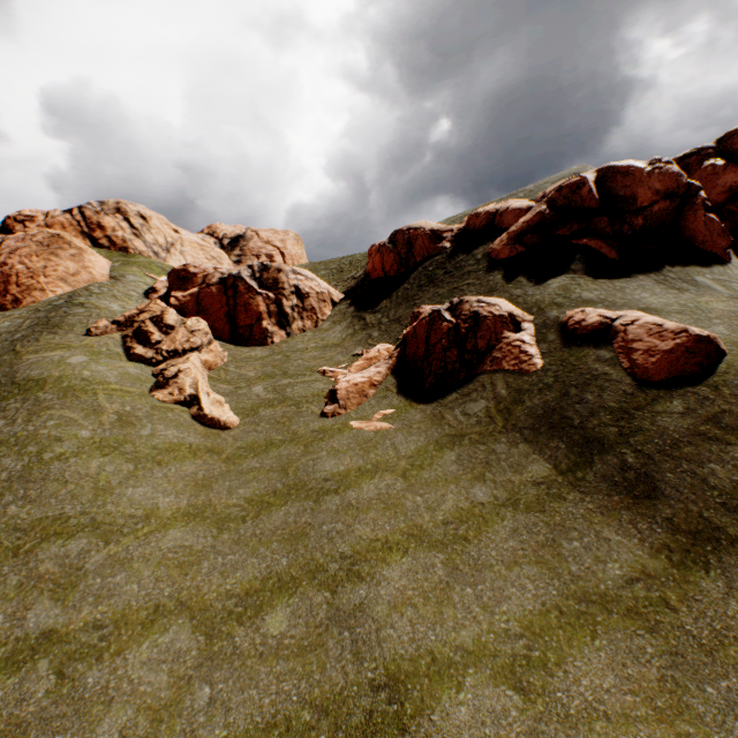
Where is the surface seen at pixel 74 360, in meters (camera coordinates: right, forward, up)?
(-13.70, 17.16, 0.40)

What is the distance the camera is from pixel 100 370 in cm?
1702

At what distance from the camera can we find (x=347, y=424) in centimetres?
1571

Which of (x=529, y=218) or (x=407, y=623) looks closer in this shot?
(x=407, y=623)

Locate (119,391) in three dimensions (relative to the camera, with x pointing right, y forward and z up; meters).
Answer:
(-10.99, 16.25, -0.99)

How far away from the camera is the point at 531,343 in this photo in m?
15.4

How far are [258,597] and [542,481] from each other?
8.53 metres

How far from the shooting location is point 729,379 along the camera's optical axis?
1098 cm

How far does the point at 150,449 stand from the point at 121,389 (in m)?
4.08

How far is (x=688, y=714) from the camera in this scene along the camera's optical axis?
637 cm

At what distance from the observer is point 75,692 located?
7.71 meters

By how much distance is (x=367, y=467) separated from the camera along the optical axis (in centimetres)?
1312

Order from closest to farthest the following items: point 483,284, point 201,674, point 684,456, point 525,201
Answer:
point 201,674 → point 684,456 → point 483,284 → point 525,201

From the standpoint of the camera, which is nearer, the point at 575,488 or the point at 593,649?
the point at 593,649

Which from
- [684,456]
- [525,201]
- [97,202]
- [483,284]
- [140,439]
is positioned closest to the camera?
[684,456]

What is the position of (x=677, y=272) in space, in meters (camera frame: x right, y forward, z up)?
(14.56, 17.42, 4.55)

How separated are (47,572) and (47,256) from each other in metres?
24.5

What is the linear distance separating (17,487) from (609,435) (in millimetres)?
18685

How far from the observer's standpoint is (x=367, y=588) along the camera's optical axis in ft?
29.8

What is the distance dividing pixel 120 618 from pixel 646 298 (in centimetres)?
2125

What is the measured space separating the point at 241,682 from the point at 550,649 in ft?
21.0

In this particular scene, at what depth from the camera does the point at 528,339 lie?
1557 centimetres

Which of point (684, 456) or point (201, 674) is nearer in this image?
point (201, 674)
